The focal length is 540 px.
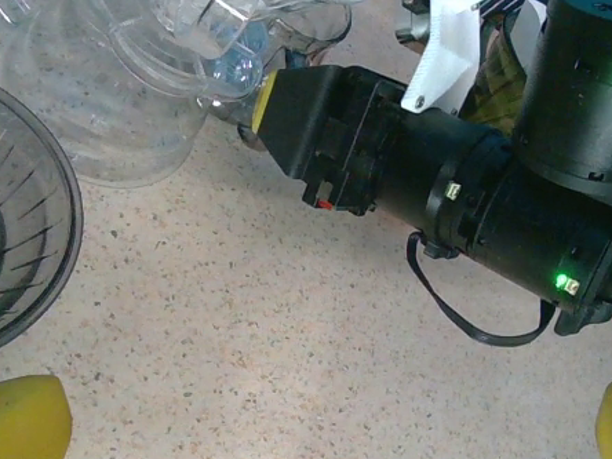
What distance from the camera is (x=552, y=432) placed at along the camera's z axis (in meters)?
0.50

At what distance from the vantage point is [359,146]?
244mm

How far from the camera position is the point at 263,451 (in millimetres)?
297

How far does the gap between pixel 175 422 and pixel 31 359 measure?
0.07m

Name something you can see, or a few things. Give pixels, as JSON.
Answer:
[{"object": "clear glass dripper", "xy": [201, 6]}]

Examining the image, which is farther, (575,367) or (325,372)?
(575,367)

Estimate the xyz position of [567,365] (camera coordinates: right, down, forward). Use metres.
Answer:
(0.280, 0.146, 0.568)

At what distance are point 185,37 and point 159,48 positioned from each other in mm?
15

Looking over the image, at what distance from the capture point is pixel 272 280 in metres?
0.35

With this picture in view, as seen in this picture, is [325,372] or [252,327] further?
[325,372]

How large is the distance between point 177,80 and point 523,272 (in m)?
0.16

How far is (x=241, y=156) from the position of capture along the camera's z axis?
1.222 ft

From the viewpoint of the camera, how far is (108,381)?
25.8 centimetres

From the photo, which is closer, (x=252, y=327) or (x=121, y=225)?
(x=121, y=225)

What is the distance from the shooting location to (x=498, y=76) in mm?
349

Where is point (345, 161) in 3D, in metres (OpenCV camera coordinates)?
(0.018, -0.031, 0.244)

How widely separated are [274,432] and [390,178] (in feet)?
0.53

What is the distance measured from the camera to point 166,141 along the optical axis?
0.33m
